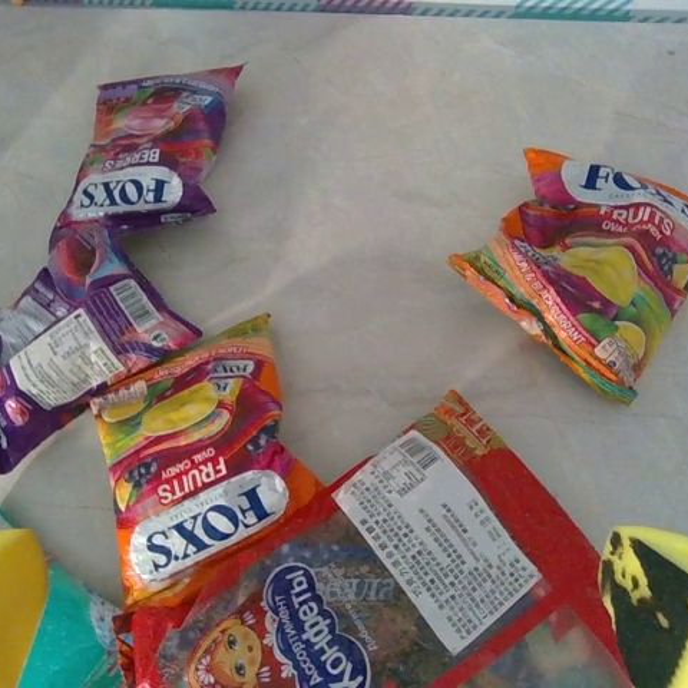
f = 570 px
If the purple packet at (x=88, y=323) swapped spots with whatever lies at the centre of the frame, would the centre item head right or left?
left

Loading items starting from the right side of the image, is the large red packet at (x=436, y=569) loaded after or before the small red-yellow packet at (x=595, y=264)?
after

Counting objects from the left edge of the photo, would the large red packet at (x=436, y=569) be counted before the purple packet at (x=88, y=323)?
no

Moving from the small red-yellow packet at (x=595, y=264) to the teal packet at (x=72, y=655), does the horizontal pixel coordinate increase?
no

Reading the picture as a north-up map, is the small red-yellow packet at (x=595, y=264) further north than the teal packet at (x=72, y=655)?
yes

